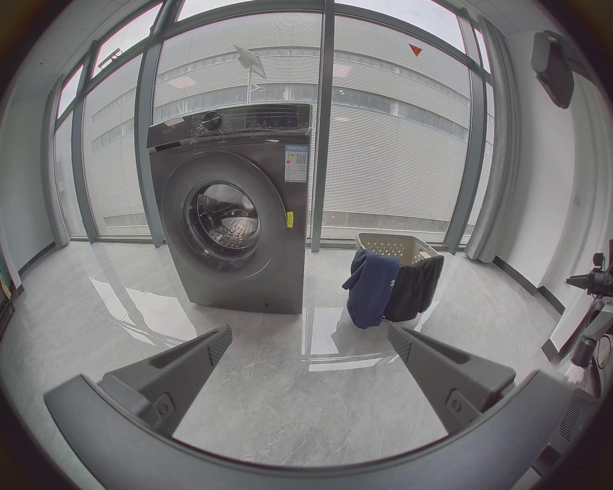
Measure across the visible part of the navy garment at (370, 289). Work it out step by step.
Physical size: about 19.1 cm
Opposite edges: (345, 281), (390, 296)
Size in pixels = sqrt((390 - 345)^2 + (296 - 281)^2) = 47 px
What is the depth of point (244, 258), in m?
0.583
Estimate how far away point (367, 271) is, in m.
0.599
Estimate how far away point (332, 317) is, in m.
0.759
